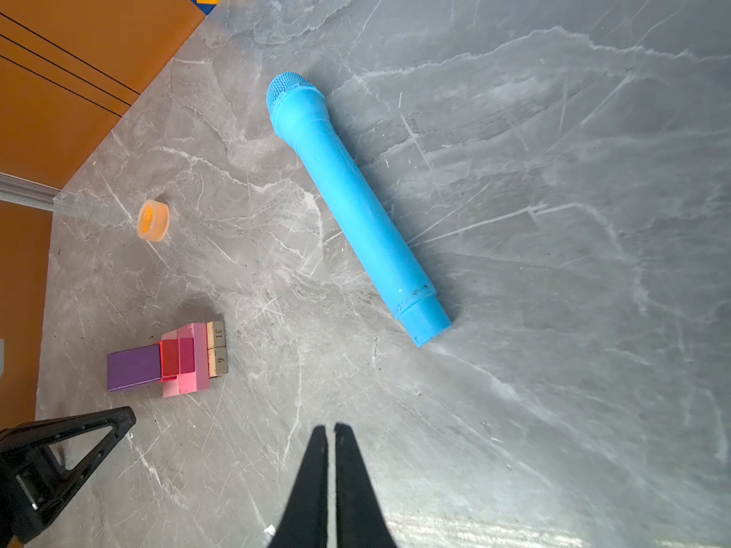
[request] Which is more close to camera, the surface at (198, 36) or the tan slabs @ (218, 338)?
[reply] tan slabs @ (218, 338)
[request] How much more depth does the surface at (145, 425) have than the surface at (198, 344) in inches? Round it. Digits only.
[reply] 3
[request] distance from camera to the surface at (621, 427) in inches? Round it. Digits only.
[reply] 6
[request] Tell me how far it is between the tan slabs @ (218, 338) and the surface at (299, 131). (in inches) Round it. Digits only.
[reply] 8
